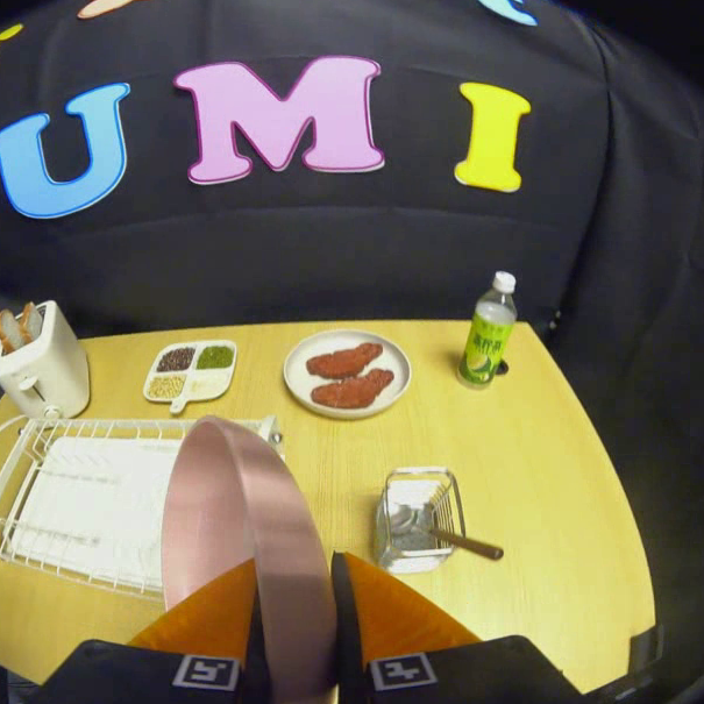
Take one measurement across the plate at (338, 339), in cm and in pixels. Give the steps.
Physical span ~ 20.5 cm
Edges: (284, 374), (410, 374)
Apparent span = 410 - 284 = 126 px
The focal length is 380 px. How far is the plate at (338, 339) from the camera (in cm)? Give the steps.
Distance = focal length * physical span / apparent span = 380 * 20.5 / 126 = 61.8 cm
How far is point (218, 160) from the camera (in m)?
0.54
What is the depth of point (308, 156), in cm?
54.9
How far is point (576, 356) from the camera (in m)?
0.89
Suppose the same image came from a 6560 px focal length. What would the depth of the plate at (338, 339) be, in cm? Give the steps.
Distance = focal length * physical span / apparent span = 6560 * 20.5 / 126 = 1067.3 cm
